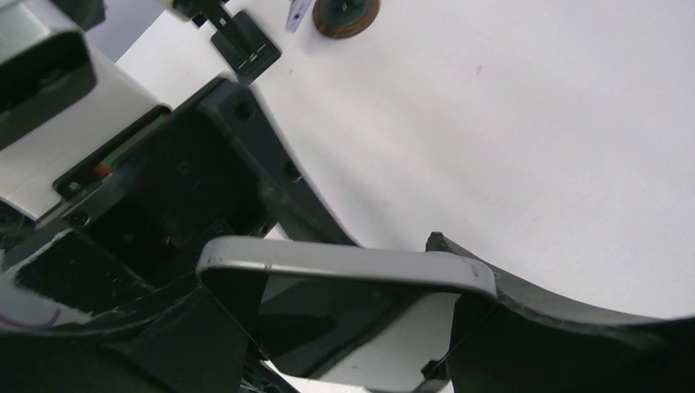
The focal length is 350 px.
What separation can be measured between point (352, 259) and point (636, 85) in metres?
0.400

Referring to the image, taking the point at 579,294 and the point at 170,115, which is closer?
the point at 170,115

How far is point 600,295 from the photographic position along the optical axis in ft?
1.002

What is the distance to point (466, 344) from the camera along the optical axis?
10.1 centimetres

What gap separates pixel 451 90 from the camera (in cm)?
39.6

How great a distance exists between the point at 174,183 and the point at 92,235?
0.111 ft

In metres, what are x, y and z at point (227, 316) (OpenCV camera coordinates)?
(-0.037, 0.036, 0.108)

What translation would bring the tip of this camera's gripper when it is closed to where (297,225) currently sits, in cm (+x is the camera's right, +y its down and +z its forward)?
(-2.2, -0.6, 1.0)

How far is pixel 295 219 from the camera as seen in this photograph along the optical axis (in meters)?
0.158

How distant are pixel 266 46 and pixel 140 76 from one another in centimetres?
24.2

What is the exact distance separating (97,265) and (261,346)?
0.062 m

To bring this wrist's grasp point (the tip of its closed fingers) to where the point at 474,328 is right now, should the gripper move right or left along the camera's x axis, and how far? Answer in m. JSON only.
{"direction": "right", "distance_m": 0.035}

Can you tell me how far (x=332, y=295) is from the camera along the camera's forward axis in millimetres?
88

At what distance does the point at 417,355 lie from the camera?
0.114 meters

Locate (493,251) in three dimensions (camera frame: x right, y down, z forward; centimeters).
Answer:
(14.1, 5.0, 34.0)

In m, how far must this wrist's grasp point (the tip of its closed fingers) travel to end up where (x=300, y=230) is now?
0.023

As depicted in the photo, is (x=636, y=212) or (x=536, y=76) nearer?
(x=636, y=212)

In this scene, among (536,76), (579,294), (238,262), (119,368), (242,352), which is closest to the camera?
(119,368)

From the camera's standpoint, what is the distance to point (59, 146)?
0.124 metres

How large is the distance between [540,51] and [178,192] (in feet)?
1.291

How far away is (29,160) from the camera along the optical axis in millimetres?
120

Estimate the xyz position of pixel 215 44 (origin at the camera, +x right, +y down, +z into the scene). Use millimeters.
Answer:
(-193, -227, 515)

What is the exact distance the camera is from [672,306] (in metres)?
0.289

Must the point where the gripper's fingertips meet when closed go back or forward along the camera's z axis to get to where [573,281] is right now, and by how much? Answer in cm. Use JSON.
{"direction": "forward", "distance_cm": 16.5}

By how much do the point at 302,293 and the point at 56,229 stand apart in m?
0.086

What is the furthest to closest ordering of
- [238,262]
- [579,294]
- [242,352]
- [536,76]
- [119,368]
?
[536,76] > [579,294] > [242,352] > [238,262] > [119,368]
